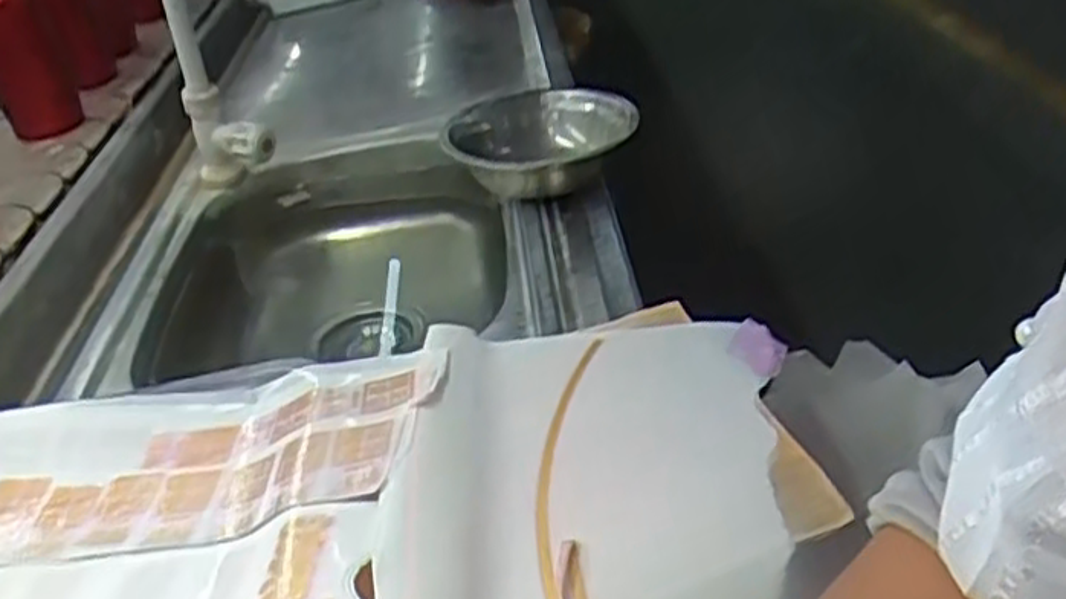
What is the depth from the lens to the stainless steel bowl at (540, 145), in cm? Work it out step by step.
Edge pixels: (440, 136), (638, 127)
Real size across the line of sight ≈ 17.3 cm
Apparent size = √((638 − 440)² + (136 − 127)²) = 198 px
Focal length ≈ 990 px
Distance = focal length × real size / apparent size = 990 × 17.3 / 198 = 86.5 cm
